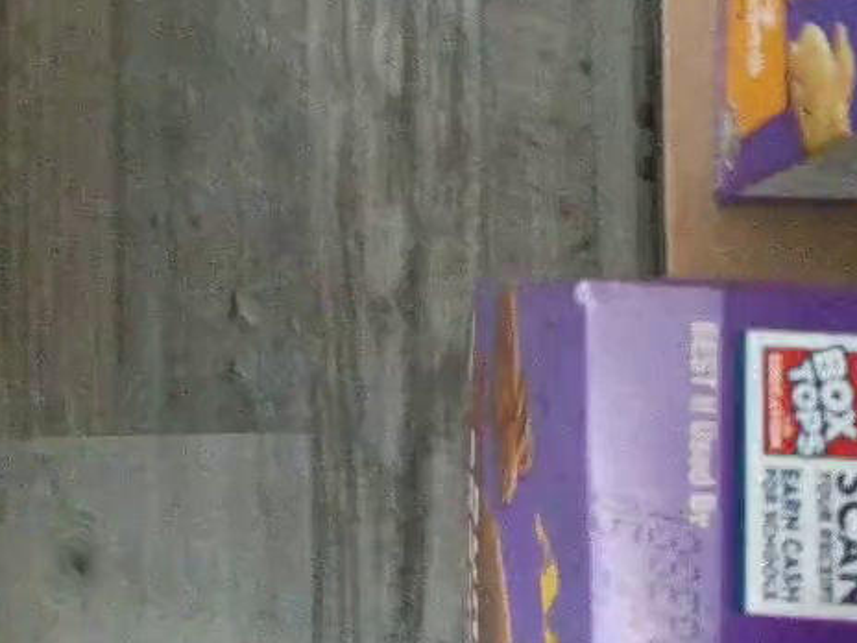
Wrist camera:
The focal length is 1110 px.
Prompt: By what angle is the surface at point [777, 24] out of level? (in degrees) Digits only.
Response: 89

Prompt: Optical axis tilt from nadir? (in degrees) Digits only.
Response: 1

